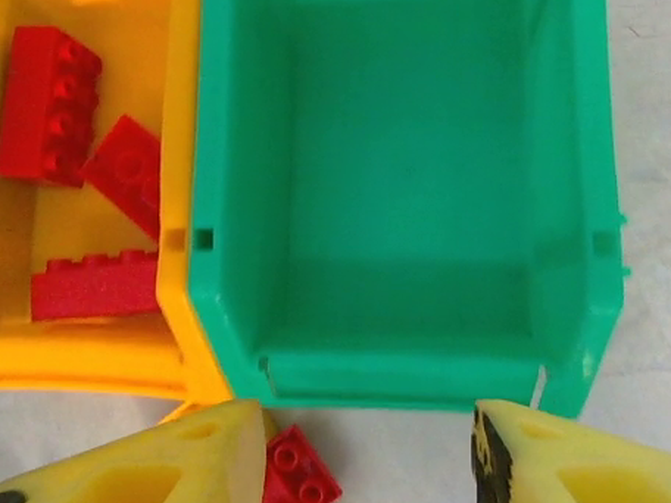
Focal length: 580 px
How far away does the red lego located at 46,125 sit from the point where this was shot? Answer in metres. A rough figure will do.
Roughly 0.24 metres from the viewpoint.
